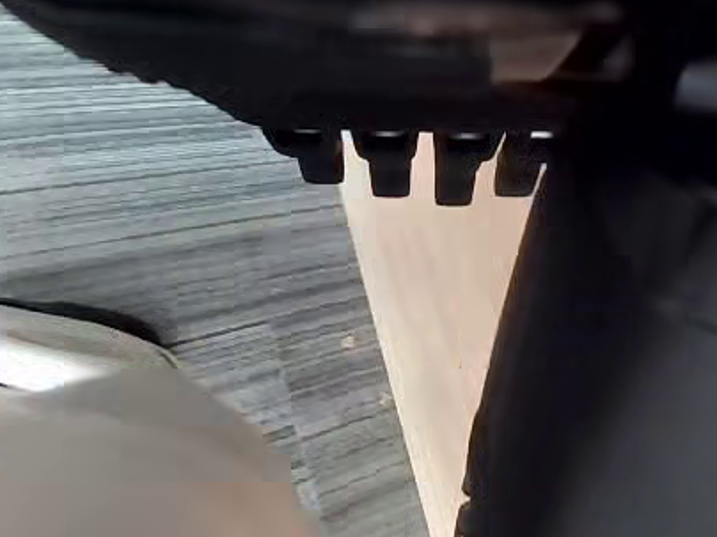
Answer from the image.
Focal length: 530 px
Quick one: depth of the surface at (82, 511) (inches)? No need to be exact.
approx. 4 inches
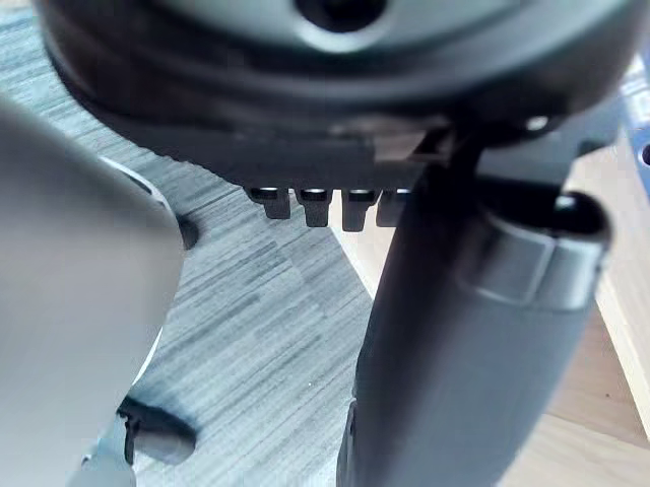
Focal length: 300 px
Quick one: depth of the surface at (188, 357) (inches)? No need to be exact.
approx. 21 inches
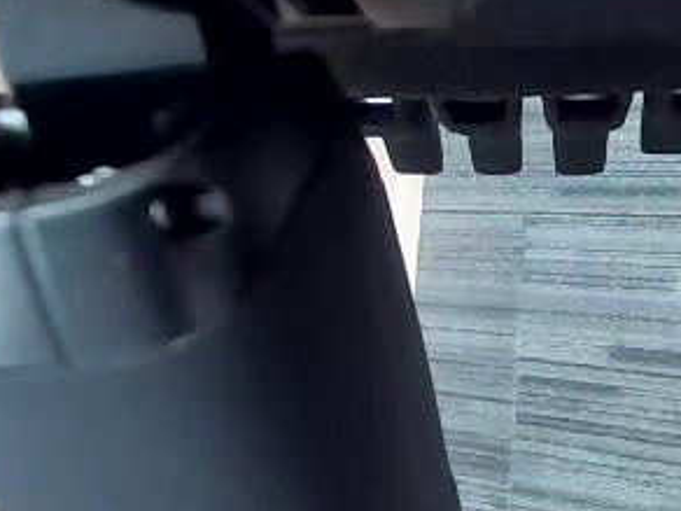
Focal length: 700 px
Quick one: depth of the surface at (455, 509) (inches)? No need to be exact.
approx. 3 inches
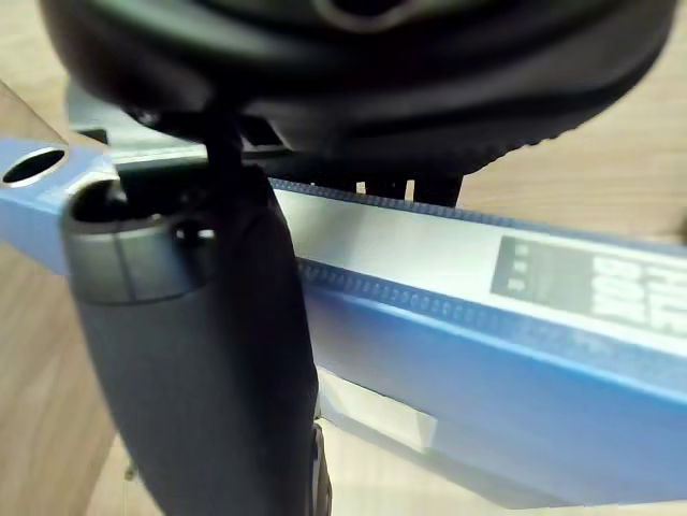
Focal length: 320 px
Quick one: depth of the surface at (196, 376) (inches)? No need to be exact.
approx. 2 inches
